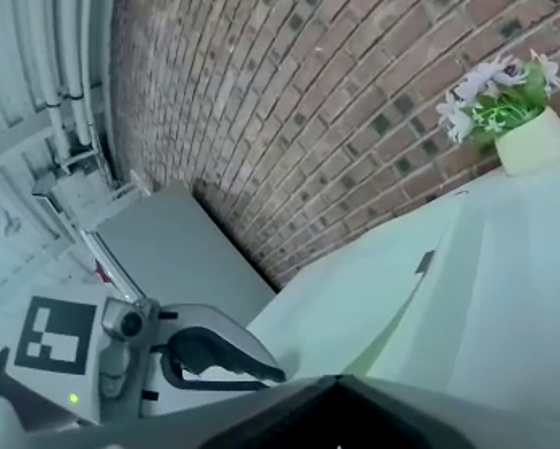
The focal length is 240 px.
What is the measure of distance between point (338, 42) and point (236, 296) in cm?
110.0

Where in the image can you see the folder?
(376, 288)

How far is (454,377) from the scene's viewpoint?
133 mm

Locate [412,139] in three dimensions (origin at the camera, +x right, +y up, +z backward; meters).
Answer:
(0.305, 0.212, -0.515)

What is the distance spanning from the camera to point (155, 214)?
1.20 metres

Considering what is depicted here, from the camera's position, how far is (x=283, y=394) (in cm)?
8.3

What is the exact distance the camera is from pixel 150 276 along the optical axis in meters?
1.07

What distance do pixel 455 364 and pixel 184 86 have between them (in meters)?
1.24

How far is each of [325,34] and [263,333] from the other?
790mm

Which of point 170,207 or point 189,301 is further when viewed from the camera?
point 170,207

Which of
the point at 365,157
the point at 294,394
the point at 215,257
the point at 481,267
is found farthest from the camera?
the point at 215,257

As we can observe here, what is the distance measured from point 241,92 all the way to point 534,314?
93.0 centimetres

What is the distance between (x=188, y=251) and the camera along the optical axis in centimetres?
119.3

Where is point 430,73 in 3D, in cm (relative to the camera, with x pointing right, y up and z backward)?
(29.7, 33.3, -41.7)

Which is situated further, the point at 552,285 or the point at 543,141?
the point at 543,141

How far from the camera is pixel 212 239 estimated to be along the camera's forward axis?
4.173ft

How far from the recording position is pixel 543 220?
0.575 ft

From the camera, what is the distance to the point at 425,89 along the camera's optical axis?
1.446ft
